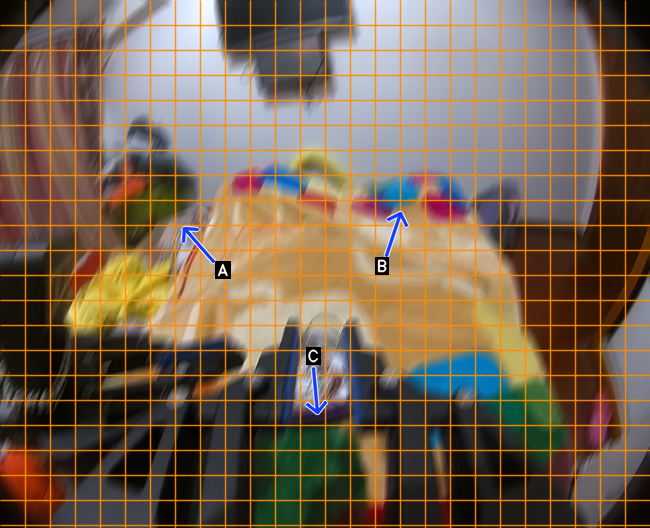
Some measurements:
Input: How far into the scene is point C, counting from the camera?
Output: 17.9 centimeters.
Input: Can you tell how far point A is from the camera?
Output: 103.3 centimeters.
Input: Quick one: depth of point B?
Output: 65.7 centimeters.
